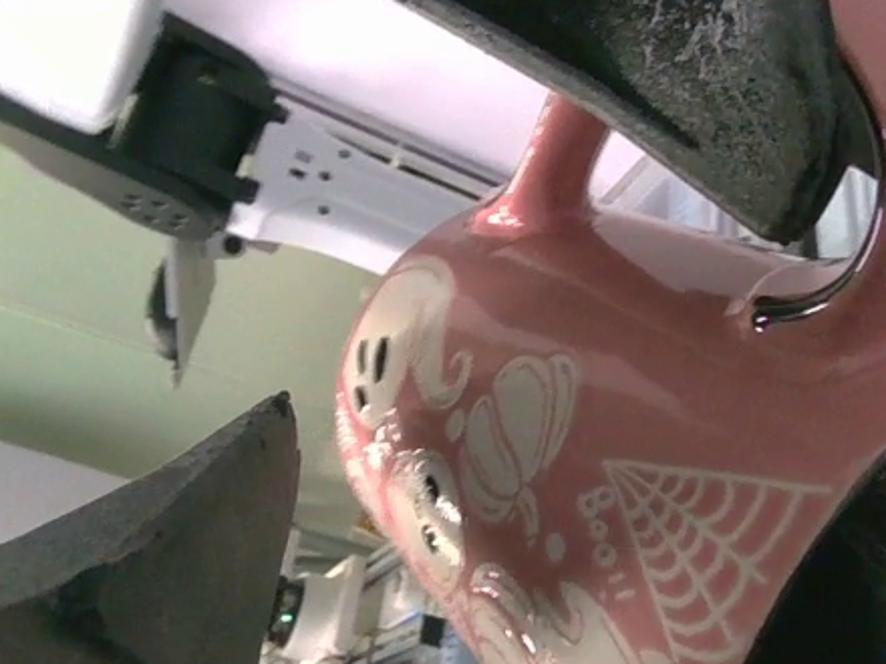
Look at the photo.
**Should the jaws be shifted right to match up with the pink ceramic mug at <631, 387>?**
Yes.

